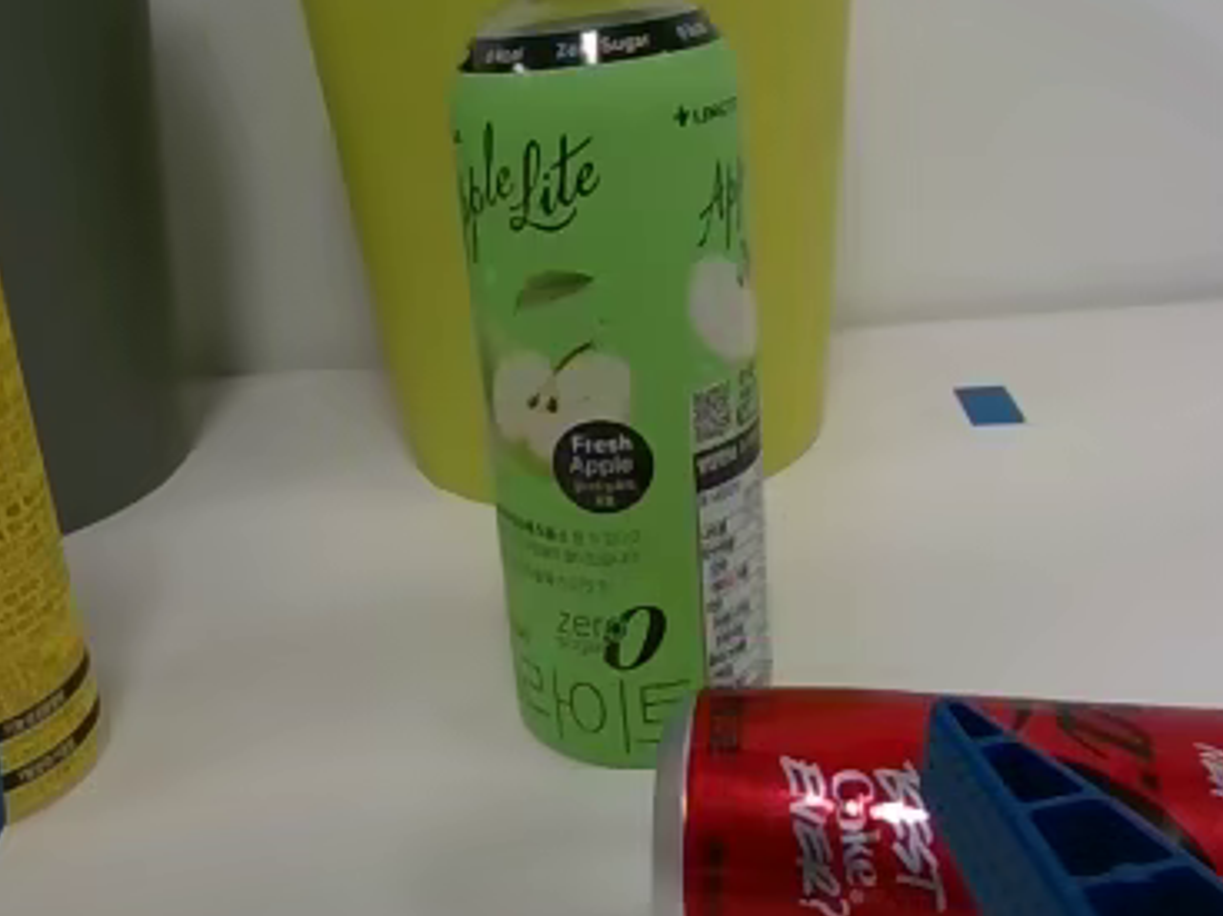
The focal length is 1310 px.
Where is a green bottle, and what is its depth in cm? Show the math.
Position in the image: (601, 151)
Endpoints: (475, 301), (748, 282)
Apparent span = sqrt((748 - 475)^2 + (301 - 282)^2) = 274 px
Physical span: about 5.8 cm
Depth = focal length * physical span / apparent span = 1310 * 5.8 / 274 = 27.7 cm
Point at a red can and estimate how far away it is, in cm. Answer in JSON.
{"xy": [768, 841], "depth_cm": 21.6}
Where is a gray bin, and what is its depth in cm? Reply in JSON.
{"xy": [28, 11], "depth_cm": 41.8}
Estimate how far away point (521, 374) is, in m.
0.28
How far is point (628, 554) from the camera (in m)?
0.28
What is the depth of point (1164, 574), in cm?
36.2
